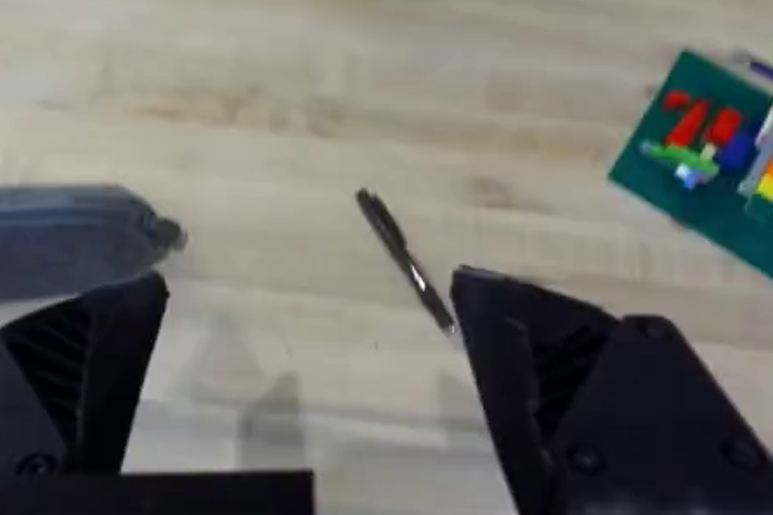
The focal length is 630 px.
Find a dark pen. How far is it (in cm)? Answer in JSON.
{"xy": [383, 224], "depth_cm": 49.8}
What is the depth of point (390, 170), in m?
0.520
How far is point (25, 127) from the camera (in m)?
0.519
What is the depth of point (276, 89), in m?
0.542
